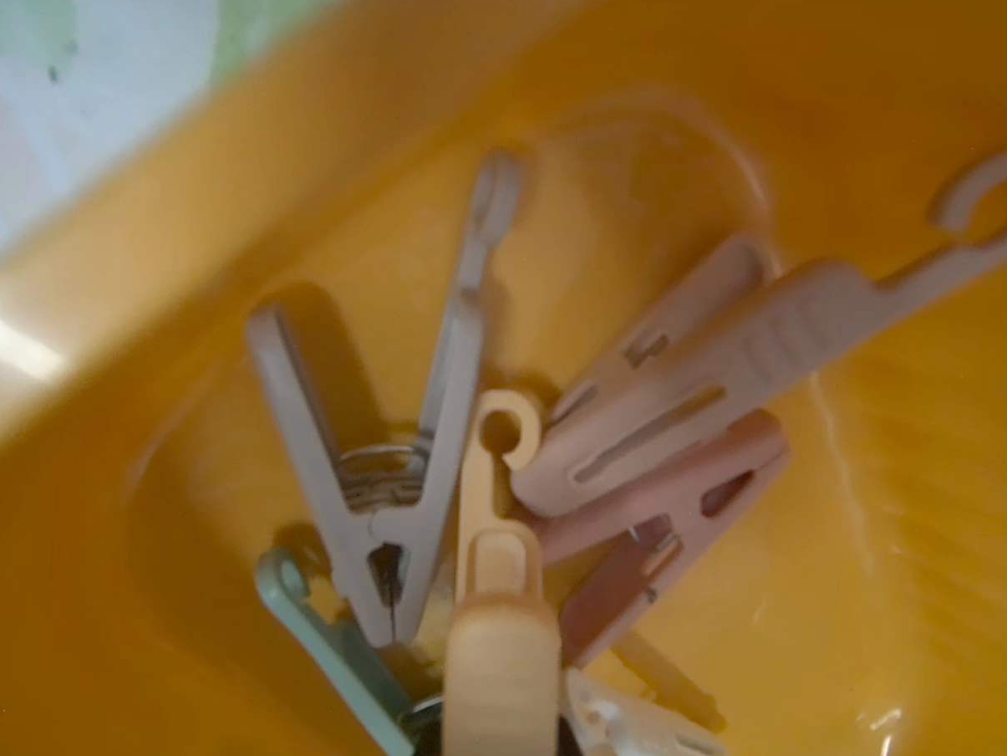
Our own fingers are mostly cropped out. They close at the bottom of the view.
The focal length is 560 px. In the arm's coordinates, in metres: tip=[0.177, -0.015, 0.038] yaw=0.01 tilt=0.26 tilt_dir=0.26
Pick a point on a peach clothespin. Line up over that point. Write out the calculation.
Peach clothespin: pixel (683, 504)
Going straight down, the gripper lands at: (464, 624)
Offset right in the picture ≈ 0.041 m
Offset up in the picture ≈ 0.028 m
Picture right, in the arm's axes = (cos(yaw), sin(yaw)) = (cos(0.01), sin(0.01)) = (1.000, 0.010)
Picture up, in the arm's axes = (-sin(yaw), cos(yaw)) = (-0.010, 1.000)
Move = offset right × picture right + offset up × picture up = 0.041 × (1.000, 0.010) + 0.028 × (-0.010, 1.000) = (0.041, 0.028) m
New position = tip + move = (0.177, -0.015) + (0.041, 0.028) = (0.218, 0.013) m
Distance to move = √(0.041² + 0.028²) = 0.050 m
Lined up before the move (within 0.02 m)? 0.050 ≥ 0.02, so no
